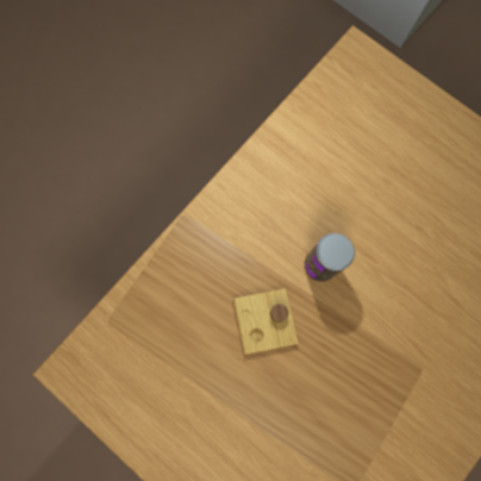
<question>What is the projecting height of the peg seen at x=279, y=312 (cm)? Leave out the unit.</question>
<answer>1.7</answer>
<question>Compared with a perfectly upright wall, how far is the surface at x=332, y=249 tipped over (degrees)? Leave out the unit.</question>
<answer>90</answer>
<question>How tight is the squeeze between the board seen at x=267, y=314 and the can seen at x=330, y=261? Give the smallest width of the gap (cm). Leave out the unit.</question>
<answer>5.2</answer>
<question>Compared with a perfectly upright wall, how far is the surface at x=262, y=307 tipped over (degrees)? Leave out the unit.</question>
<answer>90</answer>
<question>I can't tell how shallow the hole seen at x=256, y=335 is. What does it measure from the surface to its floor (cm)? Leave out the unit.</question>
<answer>1.1</answer>
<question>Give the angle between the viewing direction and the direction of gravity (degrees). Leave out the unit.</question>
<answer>15</answer>
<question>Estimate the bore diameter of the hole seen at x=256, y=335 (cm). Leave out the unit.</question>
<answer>2.6</answer>
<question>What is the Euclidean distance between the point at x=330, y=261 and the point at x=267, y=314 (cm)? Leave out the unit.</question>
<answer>16.6</answer>
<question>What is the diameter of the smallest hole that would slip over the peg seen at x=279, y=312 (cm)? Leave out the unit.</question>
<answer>3.3</answer>
